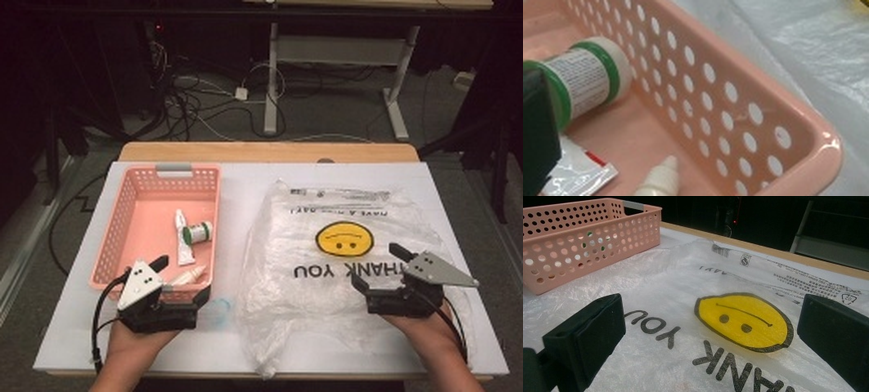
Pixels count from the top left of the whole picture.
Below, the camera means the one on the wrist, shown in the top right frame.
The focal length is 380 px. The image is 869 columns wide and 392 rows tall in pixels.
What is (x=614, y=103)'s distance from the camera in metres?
0.24

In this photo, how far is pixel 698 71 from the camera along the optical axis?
170mm

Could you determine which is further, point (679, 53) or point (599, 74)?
point (599, 74)

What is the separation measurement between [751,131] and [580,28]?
19.8 cm

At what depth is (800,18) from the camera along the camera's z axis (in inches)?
12.57

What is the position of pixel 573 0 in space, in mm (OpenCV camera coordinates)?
(-89, -71, 291)

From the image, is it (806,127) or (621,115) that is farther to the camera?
(621,115)

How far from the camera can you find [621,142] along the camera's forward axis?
223 mm

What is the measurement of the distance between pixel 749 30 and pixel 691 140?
14.0 cm

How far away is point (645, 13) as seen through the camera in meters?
0.20

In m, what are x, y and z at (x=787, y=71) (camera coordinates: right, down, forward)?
(0.066, -0.019, 0.273)

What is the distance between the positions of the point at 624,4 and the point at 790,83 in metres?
0.12

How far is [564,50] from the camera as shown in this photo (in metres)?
0.29

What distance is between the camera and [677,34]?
0.17 meters

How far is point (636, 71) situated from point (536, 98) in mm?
156

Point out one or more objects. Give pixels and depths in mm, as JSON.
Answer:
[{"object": "white tube", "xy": [569, 177], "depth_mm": 196}, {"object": "green cap", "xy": [585, 76], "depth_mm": 208}]

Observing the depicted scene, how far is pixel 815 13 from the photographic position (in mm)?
324

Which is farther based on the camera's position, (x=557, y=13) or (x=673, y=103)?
(x=557, y=13)
